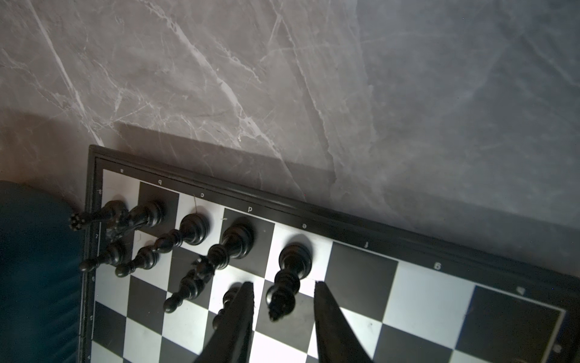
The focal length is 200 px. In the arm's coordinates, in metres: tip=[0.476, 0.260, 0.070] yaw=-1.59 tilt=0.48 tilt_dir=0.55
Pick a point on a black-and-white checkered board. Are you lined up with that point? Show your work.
Black-and-white checkered board: pixel (421, 315)
Going straight down, the gripper lands at: (280, 292)
Gap right in the picture ≈ 0.068 m
Gap up in the picture ≈ -0.020 m
Picture right, in the arm's axes = (cos(yaw), sin(yaw)) = (cos(-1.59), sin(-1.59)) = (-0.019, -1.000)
Picture up, in the arm's axes = (-sin(yaw), cos(yaw)) = (1.000, -0.019)
Move = gap right × picture right + gap up × picture up = 0.068 × (-0.019, -1.000) + (-0.020) × (1.000, -0.019) = (-0.021, -0.068) m
New position = tip + move = (0.476, 0.260) + (-0.021, -0.068) = (0.455, 0.192) m
Distance to move = √((-0.021)² + (-0.068)²) = 0.071 m
Lined up (within 0.02 m)? 0.071 ≥ 0.02, so no
